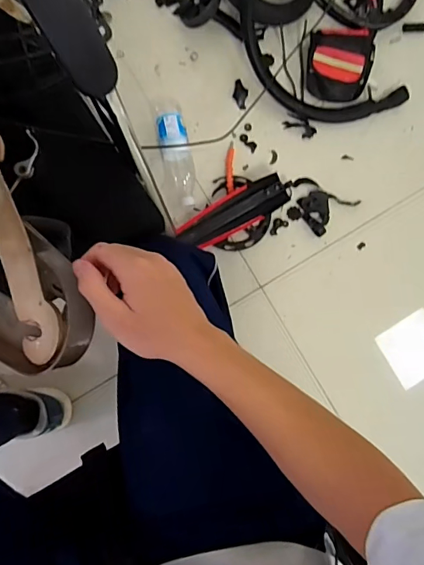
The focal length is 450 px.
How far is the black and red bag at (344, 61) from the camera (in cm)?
109.1
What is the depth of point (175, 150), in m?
0.971
